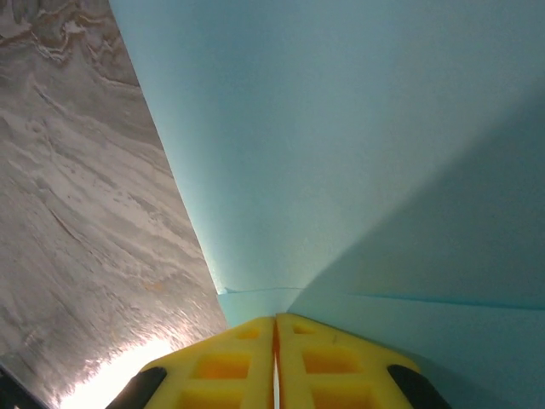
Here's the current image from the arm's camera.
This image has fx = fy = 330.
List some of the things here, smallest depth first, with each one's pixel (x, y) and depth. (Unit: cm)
1. light blue paper: [395, 145]; 6.1 cm
2. light blue paper: [478, 357]; 6.4 cm

